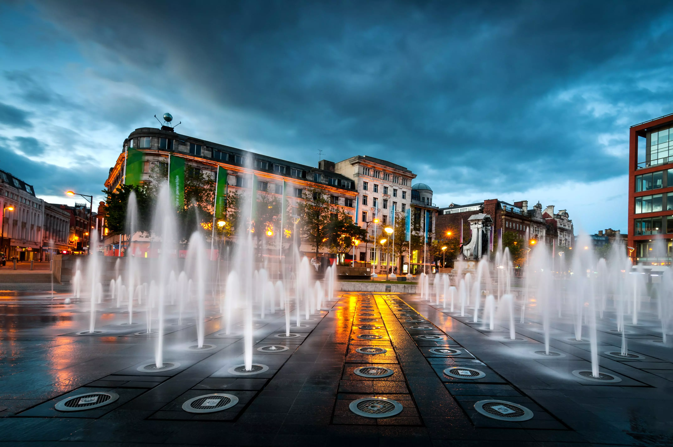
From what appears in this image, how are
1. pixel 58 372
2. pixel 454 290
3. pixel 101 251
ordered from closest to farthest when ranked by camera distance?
pixel 58 372
pixel 454 290
pixel 101 251

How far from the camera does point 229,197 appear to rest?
4556cm

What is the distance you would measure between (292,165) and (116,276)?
4168cm

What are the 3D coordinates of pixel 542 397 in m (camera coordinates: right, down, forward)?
(2.83, 2.40, 5.17)

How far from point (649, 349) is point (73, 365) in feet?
39.3

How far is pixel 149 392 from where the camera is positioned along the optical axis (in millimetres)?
5188

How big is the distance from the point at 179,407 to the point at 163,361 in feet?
8.10

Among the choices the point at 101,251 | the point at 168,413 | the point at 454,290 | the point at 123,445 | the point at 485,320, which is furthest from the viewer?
the point at 101,251

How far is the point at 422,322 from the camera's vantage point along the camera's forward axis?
1243 cm

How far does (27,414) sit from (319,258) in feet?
145

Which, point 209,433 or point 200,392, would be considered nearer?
point 209,433

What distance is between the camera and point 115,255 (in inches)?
2112

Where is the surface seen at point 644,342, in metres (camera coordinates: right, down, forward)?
(7.89, 3.05, 9.64)

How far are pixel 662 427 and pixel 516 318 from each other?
34.0ft

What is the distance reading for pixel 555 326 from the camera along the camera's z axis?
39.6ft

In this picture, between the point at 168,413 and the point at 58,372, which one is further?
the point at 58,372

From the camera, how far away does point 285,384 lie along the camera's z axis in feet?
18.4

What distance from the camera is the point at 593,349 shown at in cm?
670

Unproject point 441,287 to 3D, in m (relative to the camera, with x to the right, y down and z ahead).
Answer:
(9.80, 6.01, 35.16)

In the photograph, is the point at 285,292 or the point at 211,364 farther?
the point at 285,292

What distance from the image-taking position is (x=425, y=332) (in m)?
10.4

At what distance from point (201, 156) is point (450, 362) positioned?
5435 cm

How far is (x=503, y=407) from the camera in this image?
4.81 metres
